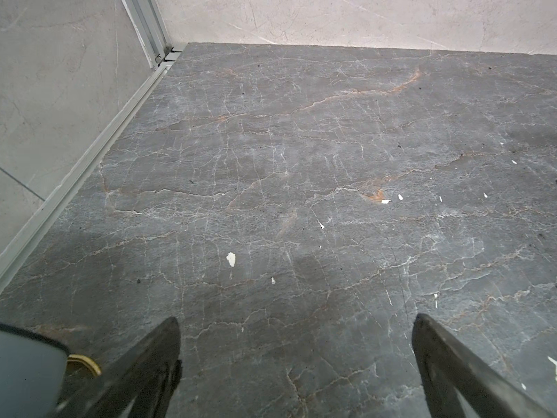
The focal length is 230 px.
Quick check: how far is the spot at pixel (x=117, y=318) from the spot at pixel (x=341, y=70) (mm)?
339
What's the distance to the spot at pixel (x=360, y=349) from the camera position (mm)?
137
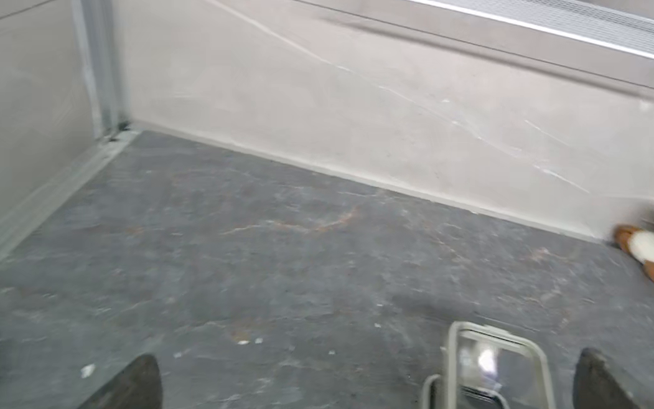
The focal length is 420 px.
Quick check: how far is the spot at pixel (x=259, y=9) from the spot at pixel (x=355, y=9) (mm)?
132
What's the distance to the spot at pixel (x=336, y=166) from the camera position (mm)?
670
